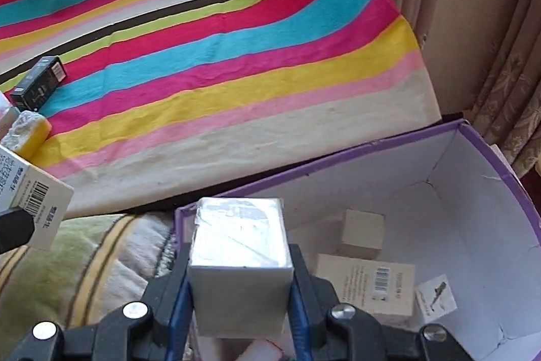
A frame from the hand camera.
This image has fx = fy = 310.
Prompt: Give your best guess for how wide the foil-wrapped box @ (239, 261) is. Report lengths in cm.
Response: 3.3 cm

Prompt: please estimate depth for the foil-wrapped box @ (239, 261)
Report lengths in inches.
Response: 3.7 in

